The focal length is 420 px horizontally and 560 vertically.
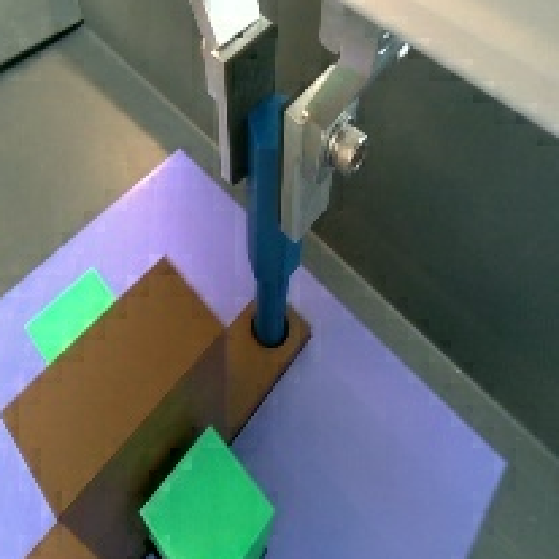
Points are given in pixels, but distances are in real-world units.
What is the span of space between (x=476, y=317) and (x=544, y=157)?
81 millimetres

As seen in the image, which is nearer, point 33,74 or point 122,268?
point 122,268

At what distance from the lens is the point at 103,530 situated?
12.7 cm

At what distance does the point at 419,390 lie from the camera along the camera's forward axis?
21.8 cm

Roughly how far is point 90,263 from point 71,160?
0.141 metres

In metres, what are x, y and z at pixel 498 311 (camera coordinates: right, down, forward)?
(0.131, 0.015, 0.262)

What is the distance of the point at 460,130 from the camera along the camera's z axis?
0.803 ft

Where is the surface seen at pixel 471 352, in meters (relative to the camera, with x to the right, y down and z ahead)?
(0.123, 0.035, 0.280)

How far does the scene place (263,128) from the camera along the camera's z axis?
0.447ft

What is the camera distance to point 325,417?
20.5 cm

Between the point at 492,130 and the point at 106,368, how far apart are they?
217 millimetres

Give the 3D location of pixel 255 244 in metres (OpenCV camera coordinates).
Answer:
(-0.010, -0.010, 0.166)

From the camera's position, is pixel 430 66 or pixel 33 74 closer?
pixel 430 66

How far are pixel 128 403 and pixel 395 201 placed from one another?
21.3 centimetres

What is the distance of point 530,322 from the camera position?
25.3 centimetres

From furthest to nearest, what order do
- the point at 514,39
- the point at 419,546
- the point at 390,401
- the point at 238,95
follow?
the point at 390,401
the point at 419,546
the point at 238,95
the point at 514,39

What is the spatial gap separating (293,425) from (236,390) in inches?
1.18

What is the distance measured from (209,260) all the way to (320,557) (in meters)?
0.127

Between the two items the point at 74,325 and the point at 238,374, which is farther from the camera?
the point at 238,374

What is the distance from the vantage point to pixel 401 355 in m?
0.288

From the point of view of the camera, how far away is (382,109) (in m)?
0.267

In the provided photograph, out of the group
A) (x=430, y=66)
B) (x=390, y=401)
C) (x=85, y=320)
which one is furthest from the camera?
(x=430, y=66)

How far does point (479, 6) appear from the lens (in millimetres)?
64
